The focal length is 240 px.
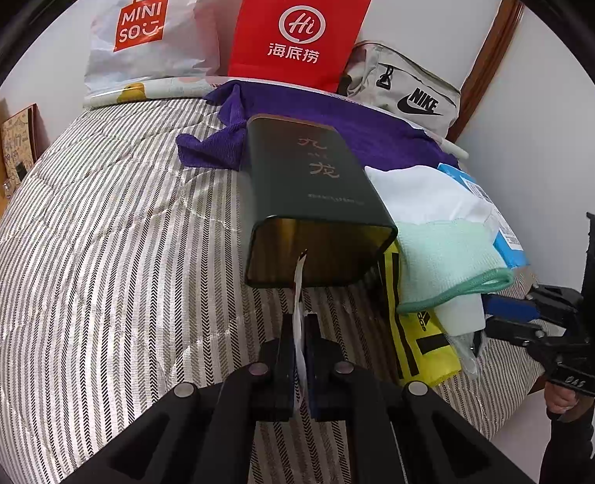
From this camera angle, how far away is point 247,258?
120mm

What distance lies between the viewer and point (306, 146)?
14.6cm

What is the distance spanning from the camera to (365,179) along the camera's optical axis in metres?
0.140

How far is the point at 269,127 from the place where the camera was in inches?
6.08

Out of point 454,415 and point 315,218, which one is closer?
point 454,415

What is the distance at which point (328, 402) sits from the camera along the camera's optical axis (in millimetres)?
62

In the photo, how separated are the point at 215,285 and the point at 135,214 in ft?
0.297

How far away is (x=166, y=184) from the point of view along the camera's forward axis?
181 mm

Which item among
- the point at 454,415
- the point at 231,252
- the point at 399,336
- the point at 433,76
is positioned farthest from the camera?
the point at 433,76

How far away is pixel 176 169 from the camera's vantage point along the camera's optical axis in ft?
0.644

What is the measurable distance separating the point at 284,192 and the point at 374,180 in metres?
0.073

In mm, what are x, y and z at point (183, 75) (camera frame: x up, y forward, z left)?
(275, 286, 183)

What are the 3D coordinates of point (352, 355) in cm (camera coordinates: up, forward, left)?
(-6.9, 13.2, -3.4)

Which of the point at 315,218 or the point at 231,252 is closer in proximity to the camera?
the point at 315,218

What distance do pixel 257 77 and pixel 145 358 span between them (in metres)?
0.464

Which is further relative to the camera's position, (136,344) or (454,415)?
(136,344)

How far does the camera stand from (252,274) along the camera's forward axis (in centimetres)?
13.2

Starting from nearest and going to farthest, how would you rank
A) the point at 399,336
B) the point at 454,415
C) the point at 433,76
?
1. the point at 454,415
2. the point at 399,336
3. the point at 433,76

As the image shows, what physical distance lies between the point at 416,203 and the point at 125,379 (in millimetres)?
205

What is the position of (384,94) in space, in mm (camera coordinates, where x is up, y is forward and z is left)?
(318, 414, -182)

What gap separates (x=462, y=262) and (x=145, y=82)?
17.60 inches

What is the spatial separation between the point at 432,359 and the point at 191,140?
0.245 metres

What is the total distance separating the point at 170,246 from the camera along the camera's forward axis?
146mm
